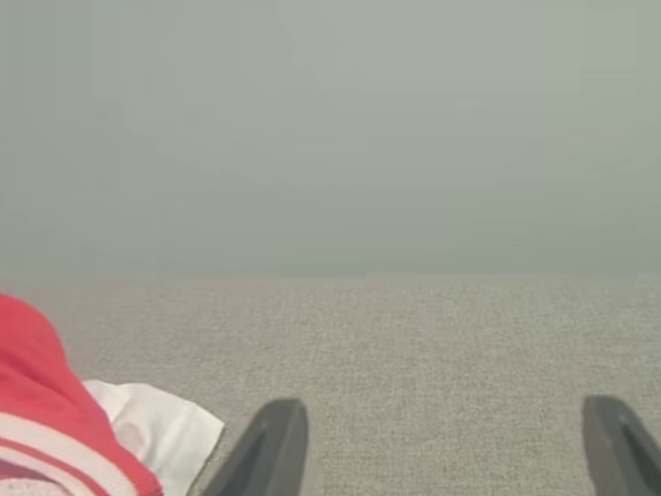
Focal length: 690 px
Q1. From this vantage point, how far off is pixel <137, 209>? In cm, please. Format: JSON
A1. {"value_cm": 69.1}

Q2. Which would the camera see as farther away: pixel <372, 310> or pixel <643, 488>? Format: JSON
A2. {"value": "pixel <372, 310>"}

Q3. depth of pixel <225, 58>
In cm, please. Format: JSON
A3. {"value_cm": 62.6}

Q4. Please report the distance between the lens and pixel <567, 315>. In cm, please. Format: JSON
A4. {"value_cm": 33.1}

Q5. Depth estimate for pixel <619, 368>, please. In cm, please. Format: JSON
A5. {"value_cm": 27.6}

Q6. Depth of pixel <74, 108> from the viewer? In cm, please. Format: JSON
A6. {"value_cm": 65.8}

